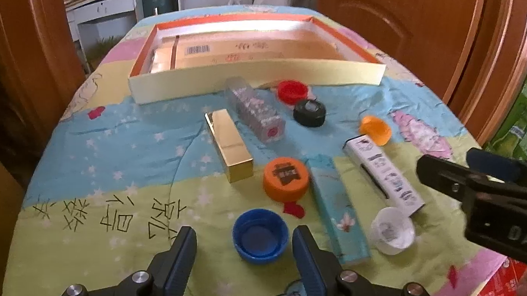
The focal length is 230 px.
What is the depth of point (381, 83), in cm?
26.5
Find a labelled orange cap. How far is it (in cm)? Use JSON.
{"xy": [285, 179], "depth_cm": 14.7}
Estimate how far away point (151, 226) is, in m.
0.135
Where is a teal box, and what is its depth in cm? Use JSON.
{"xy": [341, 209], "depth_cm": 13.4}
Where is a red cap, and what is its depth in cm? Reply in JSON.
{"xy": [292, 91], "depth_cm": 22.7}
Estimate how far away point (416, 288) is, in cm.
6.1
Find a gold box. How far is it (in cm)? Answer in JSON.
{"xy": [230, 150], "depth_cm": 15.8}
